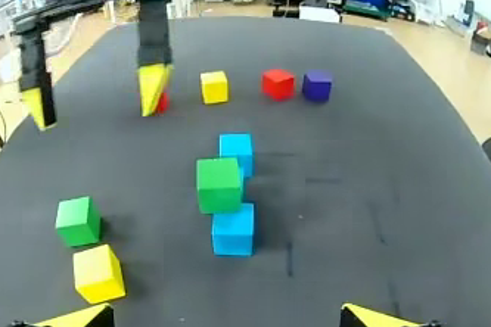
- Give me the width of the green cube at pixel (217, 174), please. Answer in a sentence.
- In reality, the green cube at pixel (217, 174) is 31 mm wide.
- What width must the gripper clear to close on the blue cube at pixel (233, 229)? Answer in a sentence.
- Measured across, the blue cube at pixel (233, 229) comes to 30 mm.
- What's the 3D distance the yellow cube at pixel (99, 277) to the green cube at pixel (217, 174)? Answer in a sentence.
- The straight-line distance between the yellow cube at pixel (99, 277) and the green cube at pixel (217, 174) is 111 mm.
